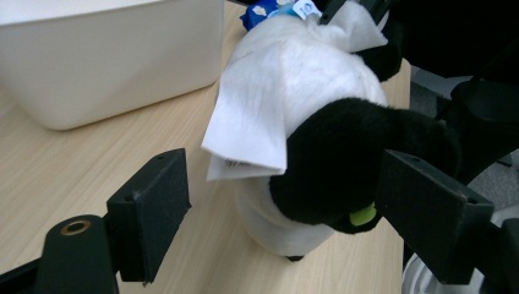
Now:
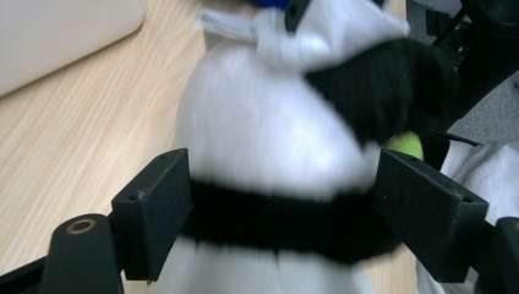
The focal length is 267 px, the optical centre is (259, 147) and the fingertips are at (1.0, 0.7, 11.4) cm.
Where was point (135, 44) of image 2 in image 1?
[208, 94]
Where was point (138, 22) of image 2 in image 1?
[214, 79]
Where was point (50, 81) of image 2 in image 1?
[148, 110]
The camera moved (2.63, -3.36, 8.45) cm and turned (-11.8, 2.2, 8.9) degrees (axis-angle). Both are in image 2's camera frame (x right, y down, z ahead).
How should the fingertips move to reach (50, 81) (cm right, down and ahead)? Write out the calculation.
Same point in image 1: (148, 110)
Lens distortion: small
With the camera's turn undone = (148, 110) rotated by (11.8, -2.2, -8.9) degrees = (121, 71)
Parallax in x = 121 - 50 = 71 px
Pixels from centre = 121 - 259 = -138 px
Depth = (focal length * move right - pixels from centre * move ahead) / parallax = (267 * 2.63 - (-138) * 8.45) / 71 = (702.21 - (-1166.1)) / 71 = 1868.31 / 71 = 26.3 cm
Right of the camera: about -20.8 cm
Down from the camera: about -6.6 cm
Offset = (right, down, depth) - fingertips = (-20.8, -6.6, 26.3) - (1.0, 0.7, 11.4) = (-21.8, -7.3, 14.9) cm
Between the fingers? no
